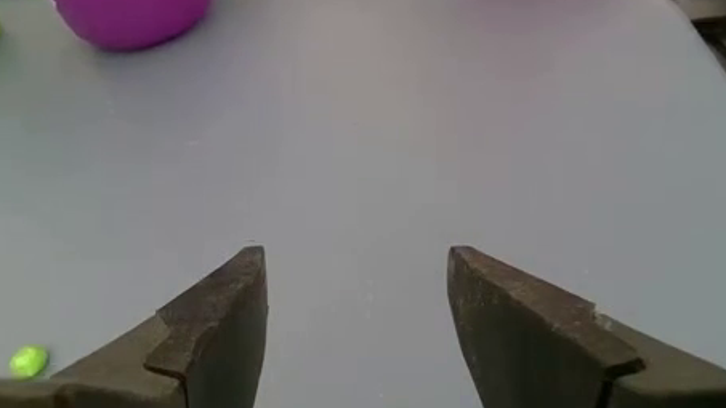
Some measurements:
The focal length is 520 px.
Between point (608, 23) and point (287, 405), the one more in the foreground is point (287, 405).
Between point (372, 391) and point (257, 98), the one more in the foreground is point (372, 391).
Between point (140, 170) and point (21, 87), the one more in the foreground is point (140, 170).
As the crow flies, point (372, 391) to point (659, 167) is 17.0 cm.
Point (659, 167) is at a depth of 25.4 cm.
